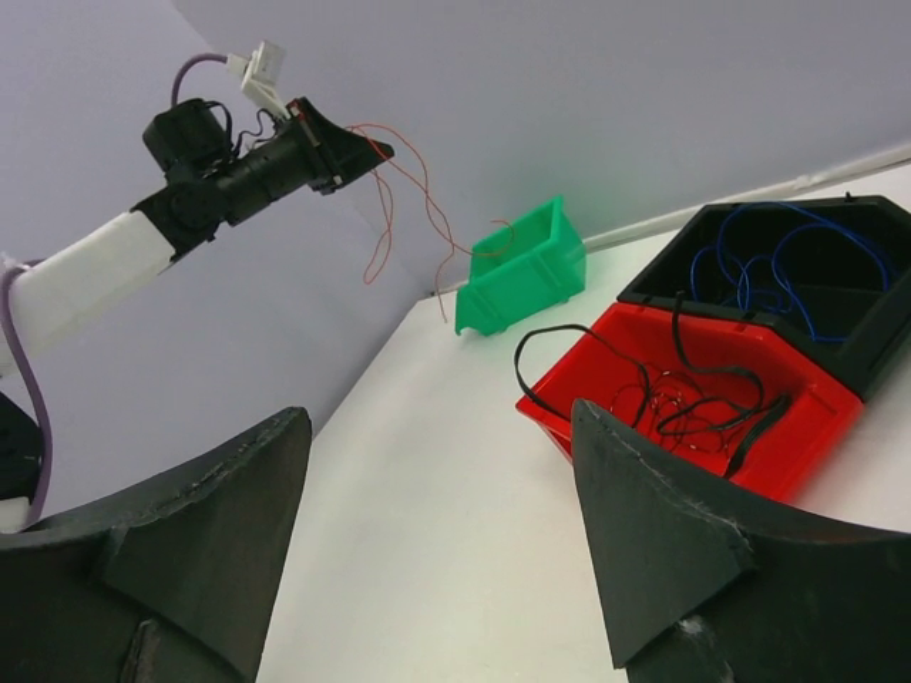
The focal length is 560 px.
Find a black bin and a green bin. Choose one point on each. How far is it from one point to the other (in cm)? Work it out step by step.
Black bin: pixel (833, 295), depth ≈ 40.9 cm
Green bin: pixel (538, 271), depth ≈ 64.2 cm
Gap across the image ≈ 19.0 cm
Depth gap = 64.2 - 40.9 = 23.3 cm
Total distance = sqrt(gap across the image^2 + depth gap^2) = sqrt(19.0^2 + 23.3^2) = 30.1 cm
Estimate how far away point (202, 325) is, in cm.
77.2
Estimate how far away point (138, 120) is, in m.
0.746
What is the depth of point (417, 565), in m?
0.488
